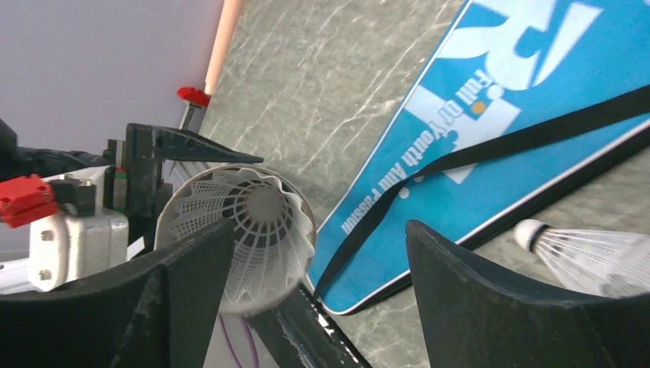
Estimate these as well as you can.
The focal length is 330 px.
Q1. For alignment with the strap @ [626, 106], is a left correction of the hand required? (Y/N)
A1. N

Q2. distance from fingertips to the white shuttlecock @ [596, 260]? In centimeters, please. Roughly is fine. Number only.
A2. 20

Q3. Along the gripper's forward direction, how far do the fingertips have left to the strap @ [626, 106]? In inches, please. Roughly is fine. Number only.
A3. 5

